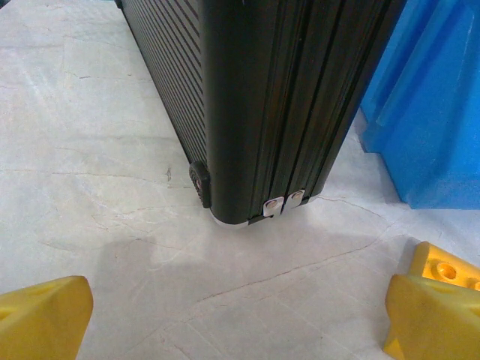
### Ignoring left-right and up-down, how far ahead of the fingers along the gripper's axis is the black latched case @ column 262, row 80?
0.8 in

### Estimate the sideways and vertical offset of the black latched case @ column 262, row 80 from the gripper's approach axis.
right: 0.3 in, up: 2.4 in

